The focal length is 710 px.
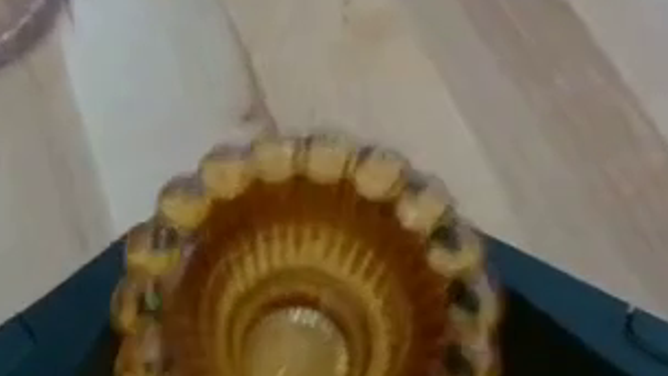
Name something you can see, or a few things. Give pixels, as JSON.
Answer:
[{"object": "amber glass candle stick holder", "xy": [304, 330]}]

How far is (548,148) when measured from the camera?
18.1cm

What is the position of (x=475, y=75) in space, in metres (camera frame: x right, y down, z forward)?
(0.036, -0.029, 0.188)

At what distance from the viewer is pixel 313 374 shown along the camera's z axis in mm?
88

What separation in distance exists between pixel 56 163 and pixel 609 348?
13.7cm

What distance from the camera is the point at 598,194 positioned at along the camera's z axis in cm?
17.8

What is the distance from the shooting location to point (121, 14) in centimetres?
18.8

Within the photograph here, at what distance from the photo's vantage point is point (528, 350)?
0.273ft

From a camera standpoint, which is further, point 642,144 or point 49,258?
point 642,144

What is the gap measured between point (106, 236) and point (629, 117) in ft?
0.43

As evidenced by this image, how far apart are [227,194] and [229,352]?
20 millimetres

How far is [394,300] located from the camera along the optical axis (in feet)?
0.29

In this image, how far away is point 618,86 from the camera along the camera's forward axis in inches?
7.49

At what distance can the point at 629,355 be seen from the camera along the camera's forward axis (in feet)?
0.23

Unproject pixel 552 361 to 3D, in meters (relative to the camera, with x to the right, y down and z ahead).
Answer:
(0.022, 0.018, 0.079)

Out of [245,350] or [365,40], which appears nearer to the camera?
[245,350]

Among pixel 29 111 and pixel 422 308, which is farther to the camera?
pixel 29 111

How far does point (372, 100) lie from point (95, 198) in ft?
0.24
